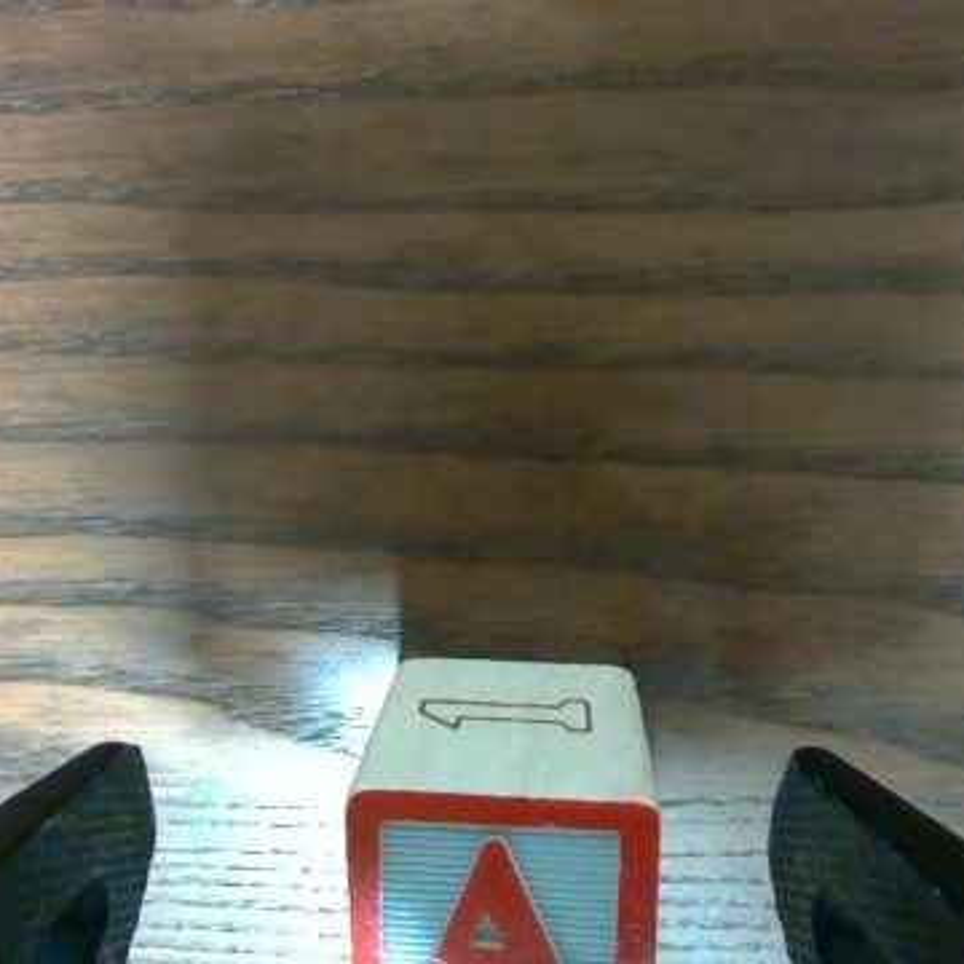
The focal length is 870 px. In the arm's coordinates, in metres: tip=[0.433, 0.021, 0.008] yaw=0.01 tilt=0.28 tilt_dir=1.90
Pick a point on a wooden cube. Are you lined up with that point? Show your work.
Wooden cube: pixel (504, 818)
Spot straight below the gripper: (446, 790)
Gap right in the image ~ 0.006 m
Gap up in the image ~ 0.006 m (measured in the arm's xy plane; from this camera angle, the point appears below the landing spot)
Image right, in the arm's axes = (cos(yaw), sin(yaw)) = (cos(0.01), sin(0.01)) = (1.000, 0.010)
Image up, in the arm's axes = (-sin(yaw), cos(yaw)) = (-0.010, 1.000)
Move = gap right * image right + gap up * image up = 0.006 * (1.000, 0.010) + 0.006 * (-0.010, 1.000) = (0.006, 0.006) m
Goal = tip + move = (0.433, 0.021) + (0.006, 0.006) = (0.439, 0.027) m
Distance to move = sqrt(0.006**2 + 0.006**2) = 0.008 m
Lined up (within 0.02 m)? 0.008 < 0.02, so yes
